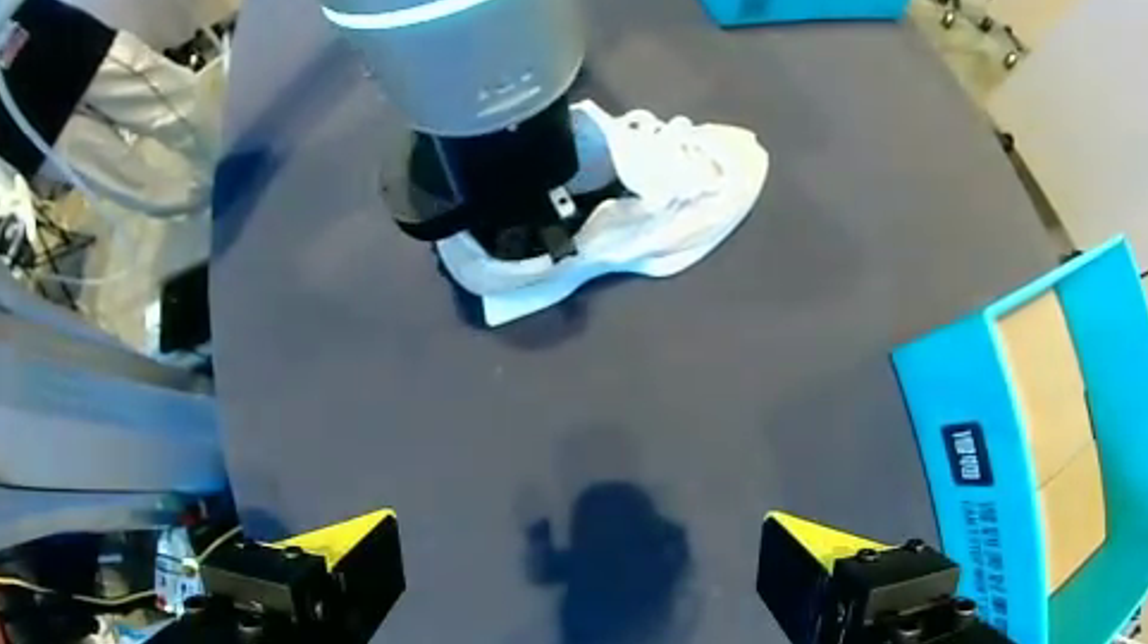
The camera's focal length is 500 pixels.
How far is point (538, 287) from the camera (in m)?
0.41
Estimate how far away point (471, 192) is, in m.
0.25
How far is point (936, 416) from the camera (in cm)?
35.0
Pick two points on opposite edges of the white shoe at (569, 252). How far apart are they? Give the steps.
Real span: about 23.7 cm
Endpoints: (497, 325), (696, 126)
Span in the image = sqrt((696 - 497)^2 + (325 - 126)^2) = 281 px
